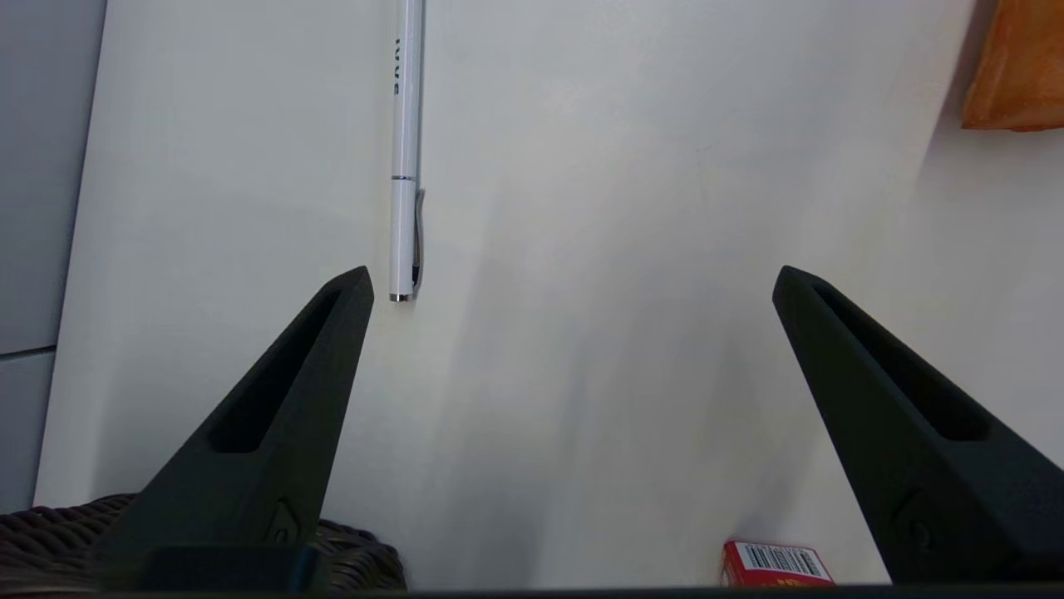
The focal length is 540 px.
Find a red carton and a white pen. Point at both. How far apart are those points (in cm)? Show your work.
Red carton: at (759, 564), depth ≈ 18.5 cm
White pen: at (404, 267), depth ≈ 20.7 cm
Gap across the image ≈ 16.6 cm
Depth gap = 20.7 - 18.5 = 2.2 cm
Distance = √(gap across the image² + depth gap²) = √(16.6² + 2.2²) = 16.7 cm
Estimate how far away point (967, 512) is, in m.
0.067
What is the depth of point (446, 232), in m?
0.209
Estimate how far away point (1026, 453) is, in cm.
7.1
